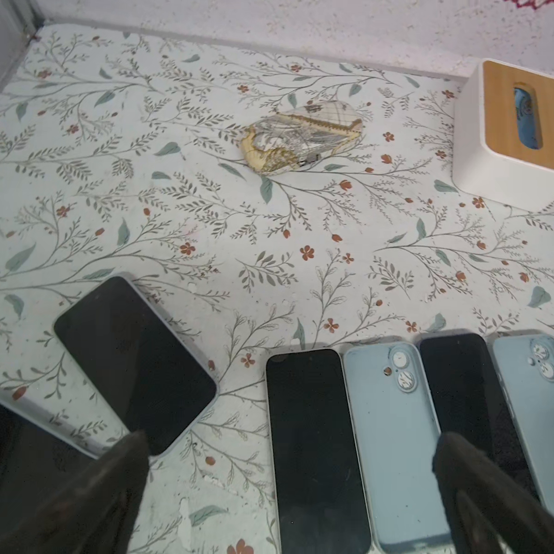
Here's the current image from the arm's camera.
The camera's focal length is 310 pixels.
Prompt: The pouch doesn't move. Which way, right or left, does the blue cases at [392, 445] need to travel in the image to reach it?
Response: Left

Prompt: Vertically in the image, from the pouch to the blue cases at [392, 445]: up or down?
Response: Down

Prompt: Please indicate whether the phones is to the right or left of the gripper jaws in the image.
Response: Right

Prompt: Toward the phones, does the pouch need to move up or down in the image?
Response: Down

